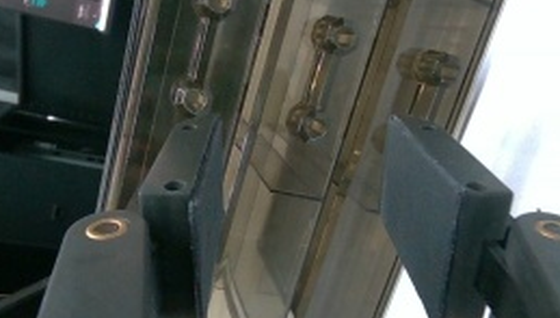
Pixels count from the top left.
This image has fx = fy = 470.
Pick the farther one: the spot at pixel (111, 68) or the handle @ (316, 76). The spot at pixel (111, 68).
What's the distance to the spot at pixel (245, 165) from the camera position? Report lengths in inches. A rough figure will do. 5 in.
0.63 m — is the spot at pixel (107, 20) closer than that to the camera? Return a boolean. False
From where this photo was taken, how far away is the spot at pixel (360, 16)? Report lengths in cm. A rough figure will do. 13 cm.
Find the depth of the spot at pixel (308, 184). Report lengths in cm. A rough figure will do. 15 cm.
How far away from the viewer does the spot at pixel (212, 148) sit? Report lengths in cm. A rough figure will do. 10 cm.
